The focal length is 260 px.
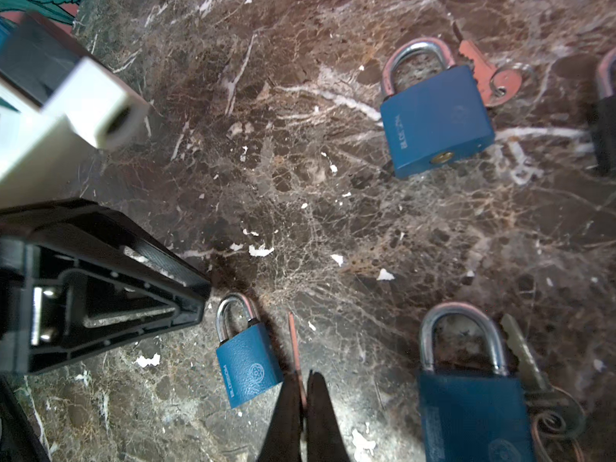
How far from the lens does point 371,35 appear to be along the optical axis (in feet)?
0.58

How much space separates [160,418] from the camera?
189 millimetres

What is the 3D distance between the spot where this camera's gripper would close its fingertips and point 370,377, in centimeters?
5.7

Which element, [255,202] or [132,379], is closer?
[255,202]

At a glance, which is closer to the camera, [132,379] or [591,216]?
[591,216]

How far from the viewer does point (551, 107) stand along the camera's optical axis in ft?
0.41

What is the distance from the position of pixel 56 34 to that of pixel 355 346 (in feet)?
0.64

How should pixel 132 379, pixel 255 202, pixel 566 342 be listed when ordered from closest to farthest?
pixel 566 342 → pixel 255 202 → pixel 132 379

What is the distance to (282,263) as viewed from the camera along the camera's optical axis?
0.17 meters

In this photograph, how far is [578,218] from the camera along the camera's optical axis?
111mm

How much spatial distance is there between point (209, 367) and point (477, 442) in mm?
158

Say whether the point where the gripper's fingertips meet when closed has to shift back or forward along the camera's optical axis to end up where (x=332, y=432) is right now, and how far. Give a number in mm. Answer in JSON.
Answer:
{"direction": "back", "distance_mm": 28}

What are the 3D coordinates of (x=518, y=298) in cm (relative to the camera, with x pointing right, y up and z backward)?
(9.0, -2.7, -11.4)

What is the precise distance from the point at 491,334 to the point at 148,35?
438 mm

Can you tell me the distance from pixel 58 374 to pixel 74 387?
4.0 centimetres

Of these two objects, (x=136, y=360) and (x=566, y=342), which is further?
(x=136, y=360)

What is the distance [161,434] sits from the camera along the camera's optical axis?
0.608ft

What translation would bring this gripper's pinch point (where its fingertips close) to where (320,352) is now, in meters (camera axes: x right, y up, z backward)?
(0.011, -0.012, -0.054)

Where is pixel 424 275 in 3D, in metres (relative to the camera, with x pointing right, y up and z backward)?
(0.058, -0.021, -0.132)

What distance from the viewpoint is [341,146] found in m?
0.17

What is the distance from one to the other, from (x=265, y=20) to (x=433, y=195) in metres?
0.20

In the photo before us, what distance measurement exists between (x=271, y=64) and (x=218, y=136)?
70 mm

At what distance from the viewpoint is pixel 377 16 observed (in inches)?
6.96

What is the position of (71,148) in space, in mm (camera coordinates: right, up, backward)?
(-120, 39, -128)

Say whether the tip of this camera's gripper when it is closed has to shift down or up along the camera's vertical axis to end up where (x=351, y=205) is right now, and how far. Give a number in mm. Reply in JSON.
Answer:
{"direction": "up", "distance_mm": 67}

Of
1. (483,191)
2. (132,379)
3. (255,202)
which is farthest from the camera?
(132,379)

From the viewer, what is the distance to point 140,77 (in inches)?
12.28
